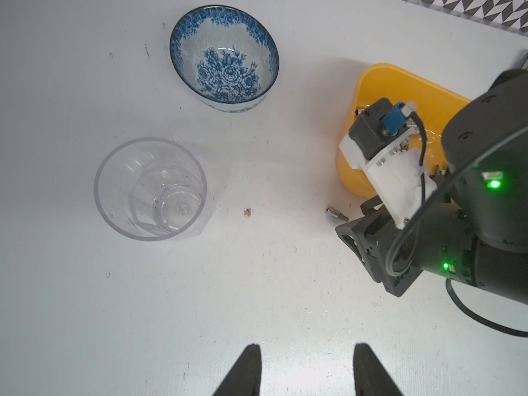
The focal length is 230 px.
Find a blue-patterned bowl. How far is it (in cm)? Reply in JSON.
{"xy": [223, 49], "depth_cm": 30.0}
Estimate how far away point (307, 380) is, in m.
0.285
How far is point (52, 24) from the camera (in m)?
0.279
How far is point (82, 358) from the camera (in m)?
0.234
